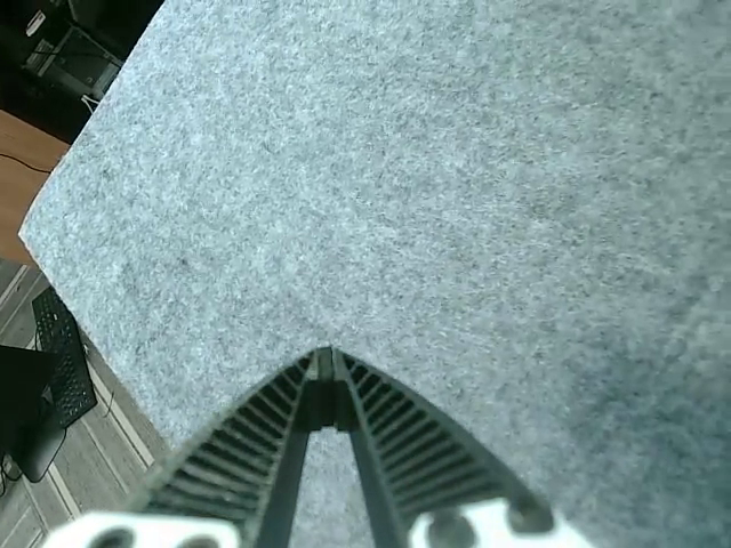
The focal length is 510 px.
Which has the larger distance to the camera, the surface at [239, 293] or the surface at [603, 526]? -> the surface at [239, 293]
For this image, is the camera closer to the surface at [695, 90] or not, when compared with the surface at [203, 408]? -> yes
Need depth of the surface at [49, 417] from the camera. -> 142.2 centimeters
